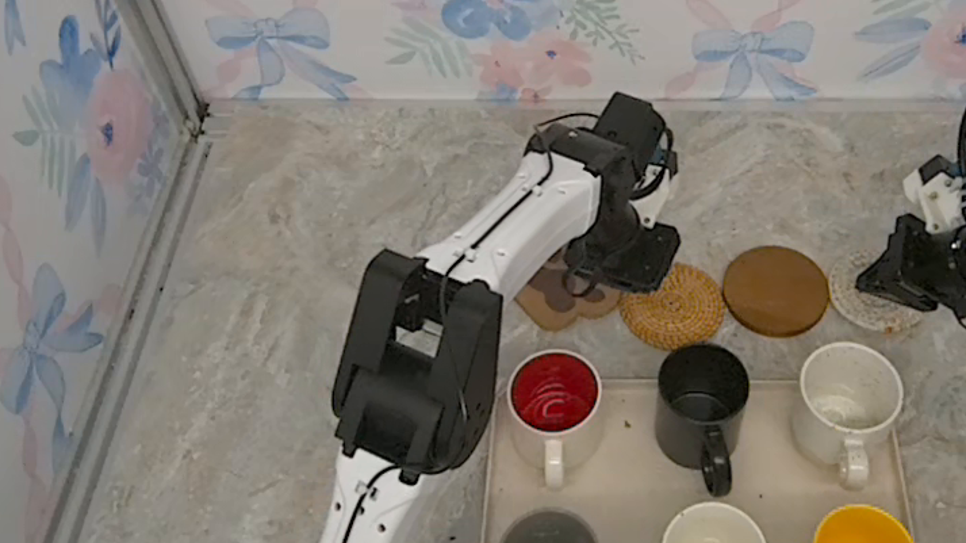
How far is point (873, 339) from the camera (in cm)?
102.8
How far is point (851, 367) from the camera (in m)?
0.915
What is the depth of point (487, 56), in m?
1.209
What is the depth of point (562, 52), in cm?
120.8
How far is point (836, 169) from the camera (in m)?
1.174
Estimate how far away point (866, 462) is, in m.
0.848
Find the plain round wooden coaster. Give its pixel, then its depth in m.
(773, 291), 1.059 m
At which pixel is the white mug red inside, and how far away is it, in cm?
(554, 400), 95.3 cm
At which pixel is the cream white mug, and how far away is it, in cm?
(851, 400), 96.1 cm
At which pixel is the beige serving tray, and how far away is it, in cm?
(627, 493), 92.4 cm
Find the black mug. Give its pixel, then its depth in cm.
(701, 398), 96.3 cm
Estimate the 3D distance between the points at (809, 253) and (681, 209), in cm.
15.2
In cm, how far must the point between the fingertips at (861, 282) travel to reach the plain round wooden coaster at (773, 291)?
9.9
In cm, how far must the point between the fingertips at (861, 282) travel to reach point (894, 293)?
8.0
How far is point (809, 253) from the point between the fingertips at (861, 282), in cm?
10.5
